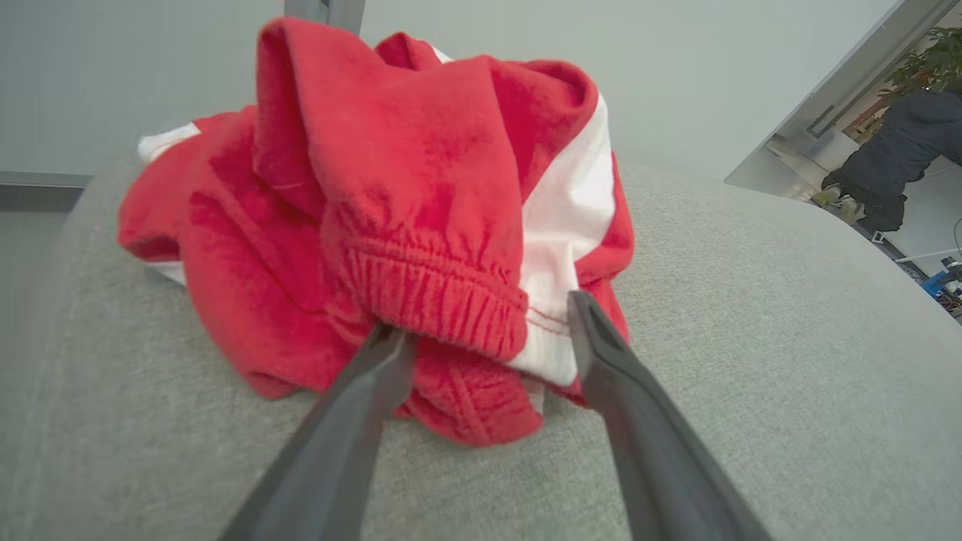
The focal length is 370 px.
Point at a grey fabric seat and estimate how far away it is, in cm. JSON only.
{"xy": [797, 344], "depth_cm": 23.4}
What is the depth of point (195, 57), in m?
0.38
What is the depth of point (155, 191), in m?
0.12
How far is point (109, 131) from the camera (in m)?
0.40
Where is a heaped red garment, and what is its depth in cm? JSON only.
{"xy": [399, 197], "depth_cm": 8.8}
